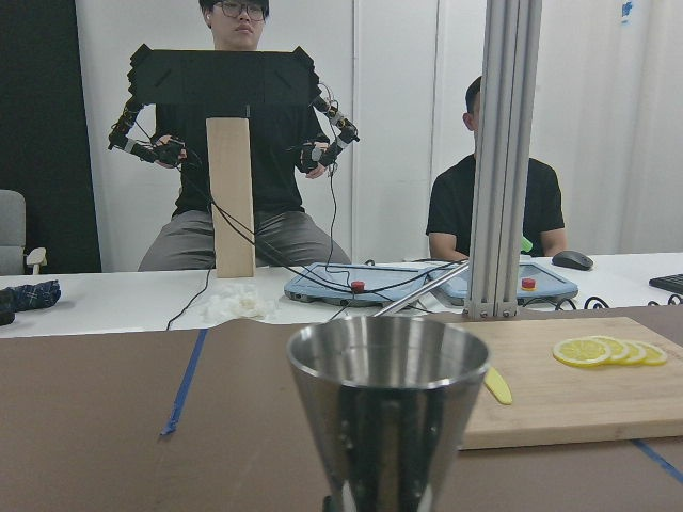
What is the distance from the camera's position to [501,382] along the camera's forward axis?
485 millimetres

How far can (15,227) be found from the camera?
2133 mm

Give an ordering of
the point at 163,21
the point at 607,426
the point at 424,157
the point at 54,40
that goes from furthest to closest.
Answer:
1. the point at 424,157
2. the point at 163,21
3. the point at 54,40
4. the point at 607,426

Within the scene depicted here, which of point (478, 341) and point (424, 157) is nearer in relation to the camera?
point (478, 341)

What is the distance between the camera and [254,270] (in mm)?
1295

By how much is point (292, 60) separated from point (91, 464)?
1000 millimetres

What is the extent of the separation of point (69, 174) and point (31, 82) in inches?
16.10

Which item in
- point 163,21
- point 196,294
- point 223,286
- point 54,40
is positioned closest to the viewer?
point 196,294

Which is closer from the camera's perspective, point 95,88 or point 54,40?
point 54,40

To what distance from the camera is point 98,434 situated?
436mm

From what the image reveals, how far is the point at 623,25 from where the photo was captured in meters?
2.422

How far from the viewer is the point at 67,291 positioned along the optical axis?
3.819 ft

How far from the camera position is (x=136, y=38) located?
7.395 feet

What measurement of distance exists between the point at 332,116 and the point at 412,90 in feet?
4.696

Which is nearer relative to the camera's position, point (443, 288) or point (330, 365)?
point (330, 365)

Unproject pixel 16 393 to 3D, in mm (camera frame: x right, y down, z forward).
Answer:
(-334, 138, 506)

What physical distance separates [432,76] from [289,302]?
1851mm

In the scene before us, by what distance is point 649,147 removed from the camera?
235.4 centimetres

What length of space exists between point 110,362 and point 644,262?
1399 millimetres

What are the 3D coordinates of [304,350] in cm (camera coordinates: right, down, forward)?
(-1.0, 2.5, 13.5)

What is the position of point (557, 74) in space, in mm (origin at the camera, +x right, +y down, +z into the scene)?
(1138, -977, 2617)

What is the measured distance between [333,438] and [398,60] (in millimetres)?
2586

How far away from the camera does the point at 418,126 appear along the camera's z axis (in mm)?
2566
